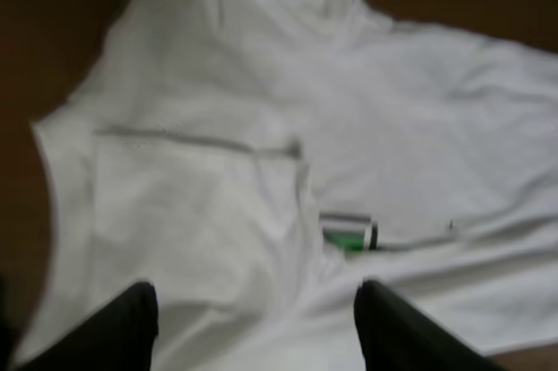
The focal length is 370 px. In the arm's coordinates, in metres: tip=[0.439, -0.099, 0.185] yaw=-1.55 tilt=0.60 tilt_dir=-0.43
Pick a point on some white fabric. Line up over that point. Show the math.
White fabric: at (447, 123)
Spot straight below the gripper: (183, 231)
Offset right in the picture ~ 0.241 m
Offset up in the picture ~ 0.096 m
Picture right, in the arm's axes = (cos(yaw), sin(yaw)) = (cos(-1.55), sin(-1.55)) = (0.021, -1.000)
Picture up, in the arm's axes = (-sin(yaw), cos(yaw)) = (1.000, 0.021)
Move = offset right * picture right + offset up * picture up = 0.241 * (0.021, -1.000) + 0.096 * (1.000, 0.021) = (0.101, -0.239) m
Goal = tip + move = (0.439, -0.099) + (0.101, -0.239) = (0.540, -0.338) m
Distance to move = sqrt(0.101**2 + (-0.239)**2) = 0.259 m
Lined up before moving (within 0.02 m)? 0.259 >= 0.02, so no
